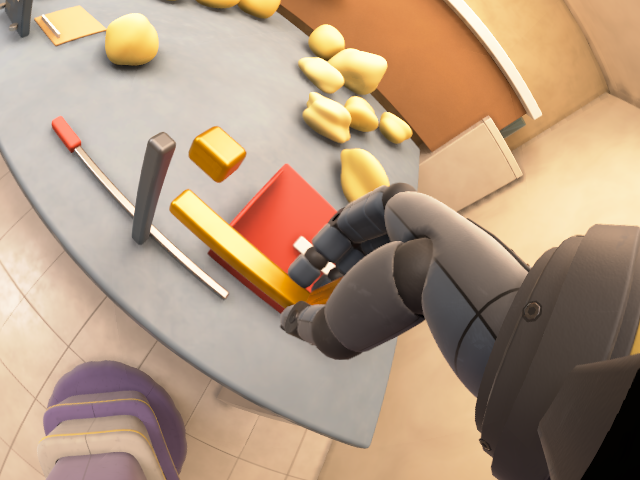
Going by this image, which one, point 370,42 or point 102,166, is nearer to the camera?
point 102,166

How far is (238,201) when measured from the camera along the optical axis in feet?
1.660

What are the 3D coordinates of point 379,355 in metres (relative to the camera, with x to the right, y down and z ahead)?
(0.140, 0.272, 0.578)

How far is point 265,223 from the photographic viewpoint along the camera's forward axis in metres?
0.458

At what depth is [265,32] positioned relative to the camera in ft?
3.103

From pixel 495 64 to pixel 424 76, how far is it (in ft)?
1.622

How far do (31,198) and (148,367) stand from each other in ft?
3.035

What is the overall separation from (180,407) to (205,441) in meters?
0.196

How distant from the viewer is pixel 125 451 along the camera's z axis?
0.293 metres

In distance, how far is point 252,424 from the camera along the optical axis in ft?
3.424

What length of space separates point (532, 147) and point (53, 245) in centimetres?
310.1

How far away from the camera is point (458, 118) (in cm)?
150.0

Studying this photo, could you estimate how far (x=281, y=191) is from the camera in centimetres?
46.3

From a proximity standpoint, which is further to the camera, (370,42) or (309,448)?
(370,42)

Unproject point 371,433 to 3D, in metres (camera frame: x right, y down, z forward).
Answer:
(0.111, 0.419, 0.464)

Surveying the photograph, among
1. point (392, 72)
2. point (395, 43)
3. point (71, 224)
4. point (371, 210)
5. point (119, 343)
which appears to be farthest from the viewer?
point (392, 72)

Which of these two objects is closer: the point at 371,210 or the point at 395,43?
the point at 371,210

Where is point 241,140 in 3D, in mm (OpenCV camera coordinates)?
(-184, -234, 578)

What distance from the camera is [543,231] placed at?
1113mm

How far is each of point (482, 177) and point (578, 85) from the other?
4.269 ft

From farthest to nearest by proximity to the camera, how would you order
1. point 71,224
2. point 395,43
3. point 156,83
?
point 395,43, point 156,83, point 71,224

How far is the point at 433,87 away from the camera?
1.431m

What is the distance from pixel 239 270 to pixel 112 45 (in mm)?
652
